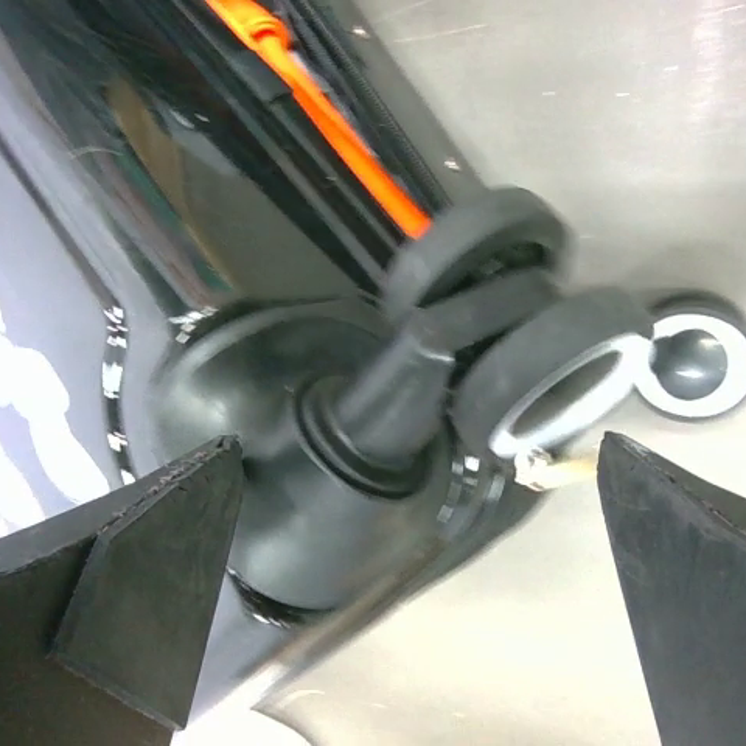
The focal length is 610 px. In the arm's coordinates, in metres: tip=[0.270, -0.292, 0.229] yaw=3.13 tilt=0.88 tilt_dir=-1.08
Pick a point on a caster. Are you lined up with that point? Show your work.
Caster: pixel (375, 404)
Going straight down, the gripper lands at: (418, 451)
Error right in the image ≈ -0.007 m
Error up in the image ≈ 0.013 m
Image right, in the arm's axes = (cos(yaw), sin(yaw)) = (cos(3.13), sin(3.13)) = (-1.000, 0.012)
Image up, in the arm's axes = (-sin(yaw), cos(yaw)) = (-0.012, -1.000)
Move = error right × image right + error up × image up = -0.007 × (-1.000, 0.012) + 0.013 × (-0.012, -1.000) = (0.007, -0.013) m
Target = tip + move = (0.270, -0.292) + (0.007, -0.013) = (0.277, -0.305) m
Length of the move = √(0.007² + (-0.013)²) = 0.015 m
Lined up (within 0.02 m)? 0.015 < 0.02, so yes
